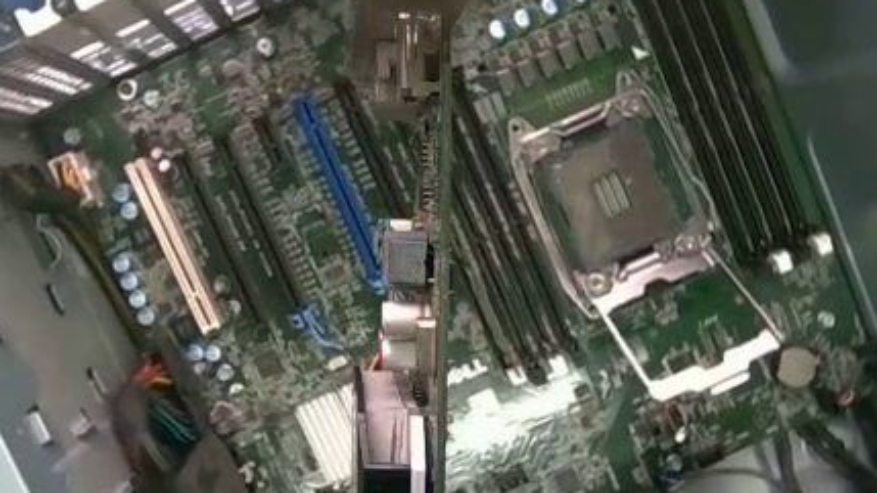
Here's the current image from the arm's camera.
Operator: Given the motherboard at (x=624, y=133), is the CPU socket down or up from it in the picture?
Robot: down
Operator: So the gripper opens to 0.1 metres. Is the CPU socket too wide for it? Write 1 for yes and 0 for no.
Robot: 0
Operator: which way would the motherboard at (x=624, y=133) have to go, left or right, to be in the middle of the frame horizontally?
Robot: left
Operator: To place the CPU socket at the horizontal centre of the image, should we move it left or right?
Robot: left
